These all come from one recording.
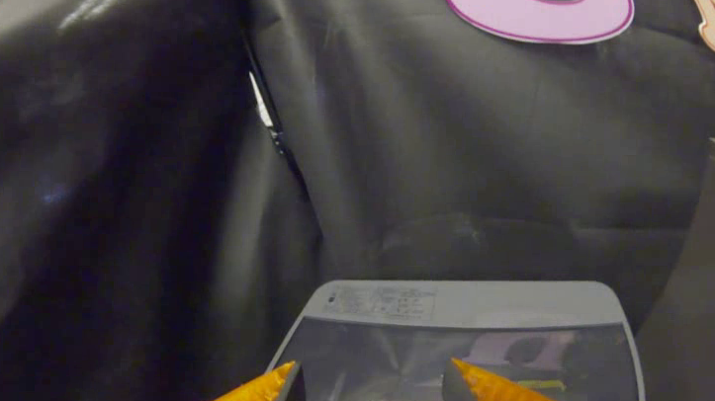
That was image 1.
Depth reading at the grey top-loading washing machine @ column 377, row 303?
332 mm
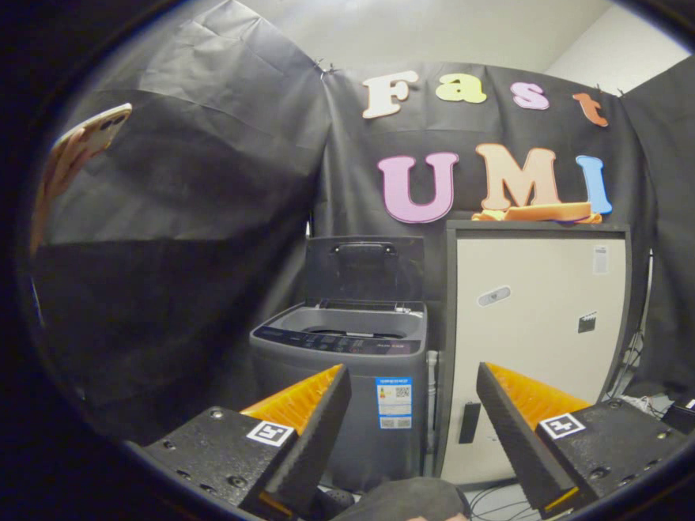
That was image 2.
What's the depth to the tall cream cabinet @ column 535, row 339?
333 mm
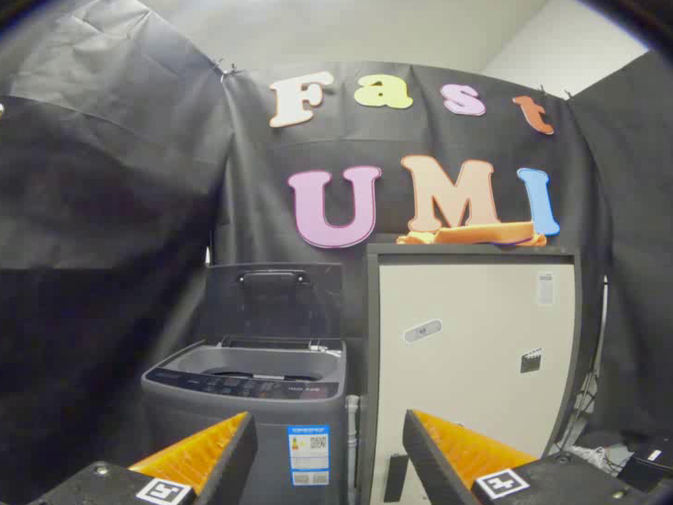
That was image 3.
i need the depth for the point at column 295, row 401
390 mm
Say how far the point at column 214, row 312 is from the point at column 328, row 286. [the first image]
143 mm
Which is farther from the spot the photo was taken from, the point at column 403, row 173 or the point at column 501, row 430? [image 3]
the point at column 403, row 173
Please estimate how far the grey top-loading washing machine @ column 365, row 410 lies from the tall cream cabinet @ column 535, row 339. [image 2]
349 mm
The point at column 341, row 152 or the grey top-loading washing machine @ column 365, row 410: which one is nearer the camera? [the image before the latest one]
the grey top-loading washing machine @ column 365, row 410
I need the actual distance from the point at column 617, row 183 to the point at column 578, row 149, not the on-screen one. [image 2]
251 mm
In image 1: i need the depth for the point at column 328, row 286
380 mm
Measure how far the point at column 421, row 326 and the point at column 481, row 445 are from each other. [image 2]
360 mm
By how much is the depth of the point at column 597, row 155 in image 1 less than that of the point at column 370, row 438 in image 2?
134 mm
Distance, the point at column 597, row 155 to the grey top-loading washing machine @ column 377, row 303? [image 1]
313 mm
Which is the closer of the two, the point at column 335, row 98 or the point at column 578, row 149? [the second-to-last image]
the point at column 578, row 149
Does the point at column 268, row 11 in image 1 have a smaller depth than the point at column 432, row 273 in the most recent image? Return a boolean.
true
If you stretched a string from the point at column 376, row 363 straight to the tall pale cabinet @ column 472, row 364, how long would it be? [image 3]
147 mm
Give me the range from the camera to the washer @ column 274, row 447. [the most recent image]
365 mm
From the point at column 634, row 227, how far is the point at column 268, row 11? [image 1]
517 mm
